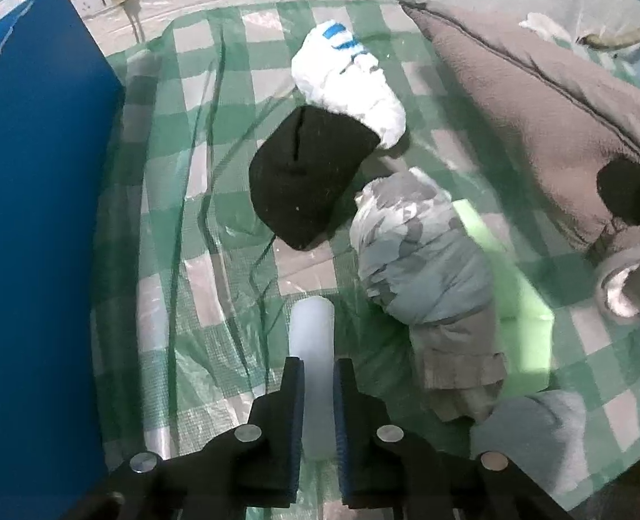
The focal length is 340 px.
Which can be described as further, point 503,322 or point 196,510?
point 503,322

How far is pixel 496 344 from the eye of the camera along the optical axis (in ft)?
0.424

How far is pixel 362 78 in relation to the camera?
17.4cm

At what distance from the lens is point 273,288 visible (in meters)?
0.164

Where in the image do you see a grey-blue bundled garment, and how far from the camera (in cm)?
[423,260], 13.4 cm

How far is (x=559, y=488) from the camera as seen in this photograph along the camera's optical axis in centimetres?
8.9

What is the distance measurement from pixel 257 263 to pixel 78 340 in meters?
0.103

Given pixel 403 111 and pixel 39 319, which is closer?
pixel 39 319

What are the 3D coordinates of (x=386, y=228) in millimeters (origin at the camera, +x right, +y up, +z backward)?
(29, 14, -144)

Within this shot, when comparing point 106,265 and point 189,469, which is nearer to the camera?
point 189,469

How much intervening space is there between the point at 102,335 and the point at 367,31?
28.4 centimetres

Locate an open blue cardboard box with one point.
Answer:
(6, 216)

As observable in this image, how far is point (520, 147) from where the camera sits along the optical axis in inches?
4.48

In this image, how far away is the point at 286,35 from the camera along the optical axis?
225mm

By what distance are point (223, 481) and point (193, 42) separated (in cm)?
27.5

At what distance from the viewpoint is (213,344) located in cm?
14.7

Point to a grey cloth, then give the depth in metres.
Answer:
(534,433), 0.100 metres

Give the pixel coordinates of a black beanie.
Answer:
[306, 177]

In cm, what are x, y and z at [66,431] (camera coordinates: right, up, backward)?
(-11.4, -7.6, -10.8)

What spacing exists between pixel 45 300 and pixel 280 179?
12.0 cm

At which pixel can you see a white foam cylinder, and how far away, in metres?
[313,344], 0.134 metres

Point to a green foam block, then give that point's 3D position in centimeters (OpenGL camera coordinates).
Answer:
[528,316], at (12.1, -3.1, -16.9)

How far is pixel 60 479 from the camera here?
9.0cm
